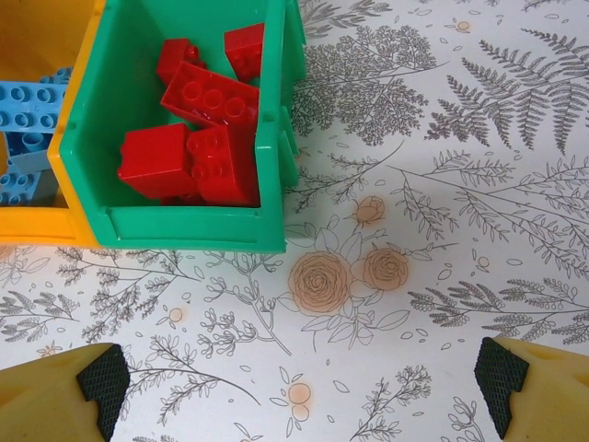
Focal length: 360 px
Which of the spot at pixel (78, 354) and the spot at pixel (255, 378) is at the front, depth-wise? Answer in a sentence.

In the depth comparison of the spot at pixel (78, 354) and the spot at pixel (255, 378), the closer one is the spot at pixel (78, 354).

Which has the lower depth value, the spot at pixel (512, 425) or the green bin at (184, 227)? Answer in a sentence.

In this photo, of the spot at pixel (512, 425) and the green bin at (184, 227), the one closer to the camera is the spot at pixel (512, 425).

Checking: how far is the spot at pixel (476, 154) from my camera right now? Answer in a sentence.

From where the picture was taken, the spot at pixel (476, 154) is about 0.232 m away.

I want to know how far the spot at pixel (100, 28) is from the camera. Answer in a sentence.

From where the picture was taken, the spot at pixel (100, 28) is about 0.222 m away.

